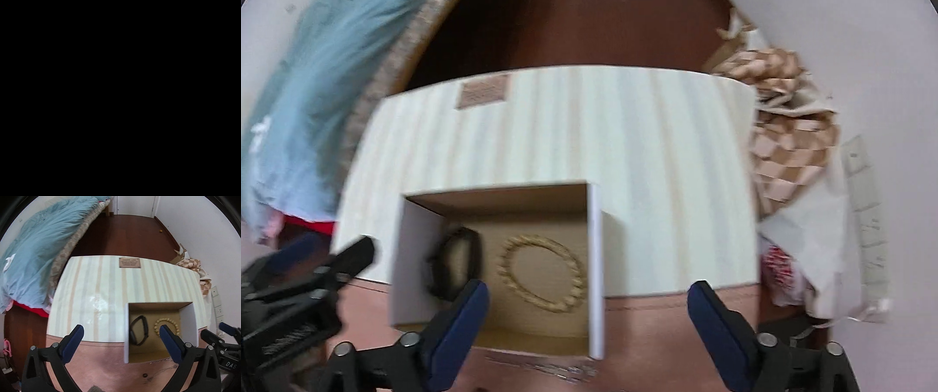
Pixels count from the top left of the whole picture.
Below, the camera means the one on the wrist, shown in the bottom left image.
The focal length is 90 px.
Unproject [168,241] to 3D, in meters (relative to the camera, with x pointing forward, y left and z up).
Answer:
(1.071, -0.723, 0.851)

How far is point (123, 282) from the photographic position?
0.274 m

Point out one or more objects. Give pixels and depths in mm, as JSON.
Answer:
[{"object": "open cardboard box", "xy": [126, 331], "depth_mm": 163}]

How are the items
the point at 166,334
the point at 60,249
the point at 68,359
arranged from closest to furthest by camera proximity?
the point at 68,359 → the point at 166,334 → the point at 60,249

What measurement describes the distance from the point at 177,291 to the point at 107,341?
0.268 meters

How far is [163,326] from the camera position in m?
0.099

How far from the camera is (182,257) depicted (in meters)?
0.650

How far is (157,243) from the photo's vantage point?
102.2 cm

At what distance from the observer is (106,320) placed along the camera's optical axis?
9.17 inches

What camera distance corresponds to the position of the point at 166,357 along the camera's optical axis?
14.0 cm

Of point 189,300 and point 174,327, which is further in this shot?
point 189,300

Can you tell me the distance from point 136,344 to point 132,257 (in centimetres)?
27.6

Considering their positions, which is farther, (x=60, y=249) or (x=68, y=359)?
(x=60, y=249)

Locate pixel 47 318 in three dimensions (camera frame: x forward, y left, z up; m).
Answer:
(0.638, 0.677, -0.187)

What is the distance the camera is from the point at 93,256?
0.311 metres

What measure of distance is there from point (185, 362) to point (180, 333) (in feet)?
0.727

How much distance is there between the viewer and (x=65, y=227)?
0.934 ft

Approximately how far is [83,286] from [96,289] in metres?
0.045
